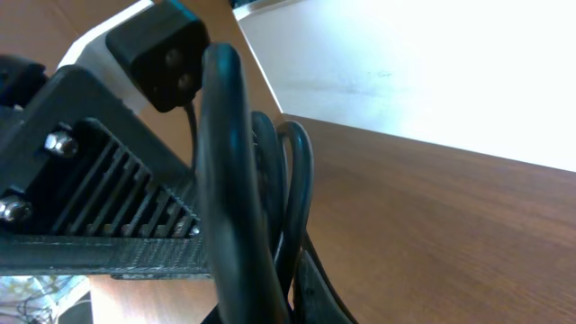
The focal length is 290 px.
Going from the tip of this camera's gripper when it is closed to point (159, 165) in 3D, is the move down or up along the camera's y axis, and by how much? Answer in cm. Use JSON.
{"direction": "up", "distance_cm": 3.3}

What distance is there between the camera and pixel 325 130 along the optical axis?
2.970ft

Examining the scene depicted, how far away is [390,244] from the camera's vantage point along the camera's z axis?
0.512 m

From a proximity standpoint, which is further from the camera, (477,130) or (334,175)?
(334,175)

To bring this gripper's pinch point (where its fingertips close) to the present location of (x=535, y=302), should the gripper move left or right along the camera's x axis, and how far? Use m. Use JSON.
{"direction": "right", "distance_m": 0.315}

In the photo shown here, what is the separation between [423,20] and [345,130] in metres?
0.391

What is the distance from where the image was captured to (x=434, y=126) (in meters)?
0.633

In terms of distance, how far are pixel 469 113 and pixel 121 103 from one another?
613 millimetres

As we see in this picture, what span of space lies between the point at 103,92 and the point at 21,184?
1.36 inches

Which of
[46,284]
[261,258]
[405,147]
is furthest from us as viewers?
[46,284]

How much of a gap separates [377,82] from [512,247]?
413 millimetres

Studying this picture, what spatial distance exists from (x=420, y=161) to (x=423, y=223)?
0.169 metres

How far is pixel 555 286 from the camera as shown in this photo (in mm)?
370

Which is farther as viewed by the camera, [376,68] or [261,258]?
[376,68]

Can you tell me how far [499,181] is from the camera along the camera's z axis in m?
0.517

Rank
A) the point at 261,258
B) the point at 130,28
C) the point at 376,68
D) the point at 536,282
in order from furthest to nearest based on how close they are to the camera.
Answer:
the point at 376,68, the point at 536,282, the point at 130,28, the point at 261,258

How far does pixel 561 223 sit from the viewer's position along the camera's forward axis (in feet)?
1.389

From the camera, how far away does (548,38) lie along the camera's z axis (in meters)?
0.395

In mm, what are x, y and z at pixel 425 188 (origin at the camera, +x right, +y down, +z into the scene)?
(275, 55, 573)

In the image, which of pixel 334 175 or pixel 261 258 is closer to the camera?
pixel 261 258

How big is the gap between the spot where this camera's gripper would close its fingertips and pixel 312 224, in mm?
545

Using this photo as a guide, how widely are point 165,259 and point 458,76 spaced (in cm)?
58.7

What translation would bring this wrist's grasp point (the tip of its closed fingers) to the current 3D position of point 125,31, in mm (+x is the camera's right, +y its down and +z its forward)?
(-76, -97, 44)

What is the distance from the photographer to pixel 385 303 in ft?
1.441

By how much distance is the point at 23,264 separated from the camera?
0.076 metres

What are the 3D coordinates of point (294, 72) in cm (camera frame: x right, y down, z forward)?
(2.8, -27.1, 89.8)

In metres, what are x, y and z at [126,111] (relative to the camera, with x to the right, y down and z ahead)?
(-0.051, -0.016, 0.092)
